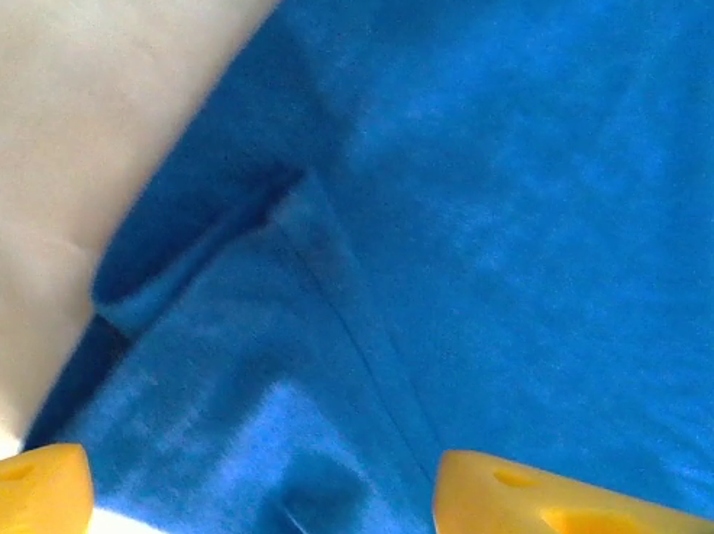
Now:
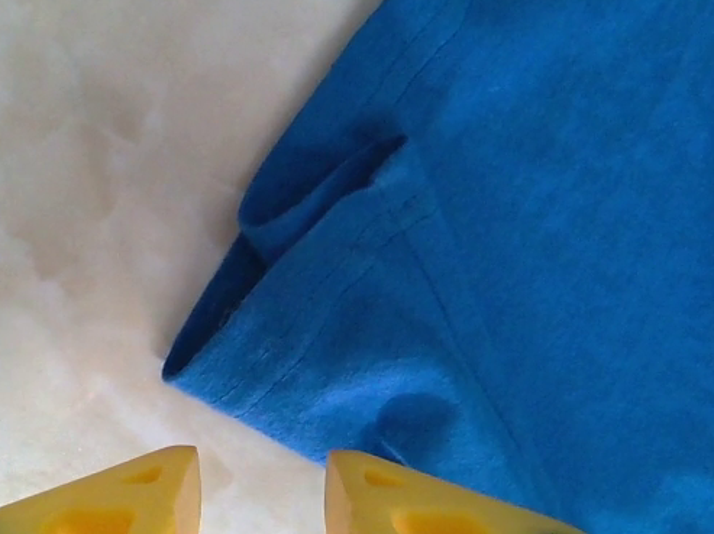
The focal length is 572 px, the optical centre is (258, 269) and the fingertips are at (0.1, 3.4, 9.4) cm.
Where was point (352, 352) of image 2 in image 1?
[250, 416]
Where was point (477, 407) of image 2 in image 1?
[394, 475]
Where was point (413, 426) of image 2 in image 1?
[320, 500]
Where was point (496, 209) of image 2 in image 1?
[420, 249]
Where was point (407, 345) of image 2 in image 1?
[320, 402]
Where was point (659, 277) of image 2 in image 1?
[609, 309]
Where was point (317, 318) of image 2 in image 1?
[204, 384]
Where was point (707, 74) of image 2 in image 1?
[666, 83]
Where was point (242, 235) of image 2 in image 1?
[99, 310]
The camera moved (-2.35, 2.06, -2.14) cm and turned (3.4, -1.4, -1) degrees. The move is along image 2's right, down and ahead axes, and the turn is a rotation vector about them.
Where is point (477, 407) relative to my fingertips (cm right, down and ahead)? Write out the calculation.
Same point in image 1: (394, 475)
Lens distortion: small
With the camera's turn undone = (394, 475) rotated by (-3.4, 1.4, 1) degrees = (408, 518)
Disparity in y = 518 − 407 = 111 px
Pixels from centre = 518 − 269 = 249 px
Depth = (focal length × move down − pixels from centre × move ahead) ÷ disparity = (572 × 2.06 − 249 × (-2.14)) ÷ 111 = (1178.32 − (-532.86)) ÷ 111 = 1711.18 ÷ 111 = 15.4 cm
Right of the camera = (x − centre x) × depth ÷ focal length = (477 − 258) × 15.4 ÷ 572 = 5.9 cm
Down from the camera = (y − centre y) × depth ÷ focal length = (407 − 269) × 15.4 ÷ 572 = 3.7 cm
Offset = (right, down, depth) − fingertips = (5.9, 3.7, 15.4) − (0.1, 3.4, 9.4) = (5.8, 0.3, 6.0) cm
Between the fingers? no
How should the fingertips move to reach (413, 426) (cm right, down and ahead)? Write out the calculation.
Same point in image 1: (320, 500)
Lens distortion: small
With the camera's turn undone = (320, 500) rotated by (-3.4, 1.4, 1) degrees = (332, 542)
Disparity in y = 542 − 426 = 116 px
Pixels from centre = 542 − 269 = 273 px
Depth = (focal length × move down − pixels from centre × move ahead) ÷ disparity = (572 × 2.06 − 273 × (-2.14)) ÷ 116 = (1178.32 − (-584.22)) ÷ 116 = 1762.54 ÷ 116 = 15.2 cm
Right of the camera = (x − centre x) × depth ÷ focal length = (413 − 258) × 15.2 ÷ 572 = 4.1 cm
Down from the camera = (y − centre y) × depth ÷ focal length = (426 − 269) × 15.2 ÷ 572 = 4.2 cm
Offset = (right, down, depth) − fingertips = (4.1, 4.2, 15.2) − (0.1, 3.4, 9.4) = (4.0, 0.8, 5.8) cm
Between the fingers? no
